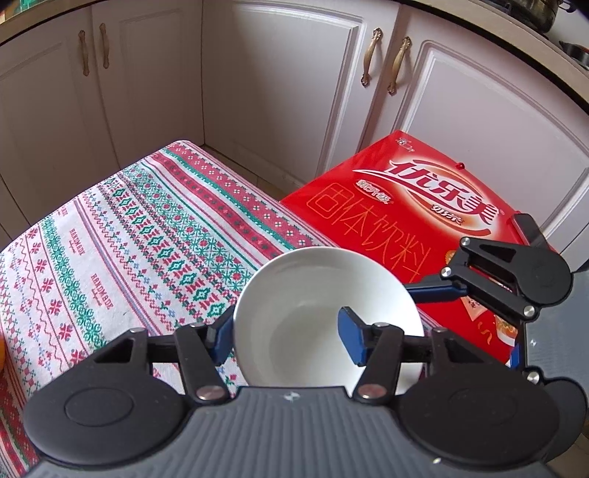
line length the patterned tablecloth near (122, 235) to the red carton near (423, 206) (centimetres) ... 34.8
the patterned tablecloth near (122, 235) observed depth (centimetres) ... 22.4
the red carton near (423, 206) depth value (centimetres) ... 32.4
